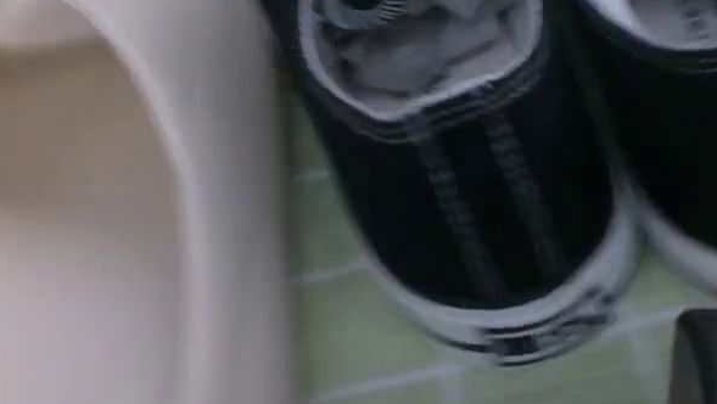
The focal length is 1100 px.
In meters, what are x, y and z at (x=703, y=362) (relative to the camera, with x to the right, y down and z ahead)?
(0.031, 0.015, 0.101)

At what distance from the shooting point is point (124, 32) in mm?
303

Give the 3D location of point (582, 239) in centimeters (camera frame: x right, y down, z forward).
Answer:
(5.0, 0.8, 24.7)

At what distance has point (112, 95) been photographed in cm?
35.3

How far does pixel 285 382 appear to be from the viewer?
289mm

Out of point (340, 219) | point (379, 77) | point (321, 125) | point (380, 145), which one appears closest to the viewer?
point (380, 145)

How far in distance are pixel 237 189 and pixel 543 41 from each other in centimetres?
10.7

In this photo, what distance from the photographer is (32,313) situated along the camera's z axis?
316mm

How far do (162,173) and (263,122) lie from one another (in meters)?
0.053

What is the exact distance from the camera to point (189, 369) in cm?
26.3

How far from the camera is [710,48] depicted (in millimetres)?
206

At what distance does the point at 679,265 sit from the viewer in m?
0.263

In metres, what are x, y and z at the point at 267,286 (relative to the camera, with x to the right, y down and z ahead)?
(-0.024, 0.023, 0.299)

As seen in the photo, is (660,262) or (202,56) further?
(202,56)

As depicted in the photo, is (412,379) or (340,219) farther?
(340,219)

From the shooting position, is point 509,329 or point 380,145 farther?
point 509,329

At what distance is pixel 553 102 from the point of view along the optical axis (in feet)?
0.757

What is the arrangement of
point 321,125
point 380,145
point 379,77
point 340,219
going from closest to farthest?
point 380,145
point 321,125
point 379,77
point 340,219

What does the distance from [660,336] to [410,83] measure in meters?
0.089

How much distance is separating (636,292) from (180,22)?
0.503 ft

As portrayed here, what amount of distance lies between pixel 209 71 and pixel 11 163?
0.072 meters

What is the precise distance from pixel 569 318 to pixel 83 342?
0.439 ft

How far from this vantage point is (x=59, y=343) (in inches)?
12.13
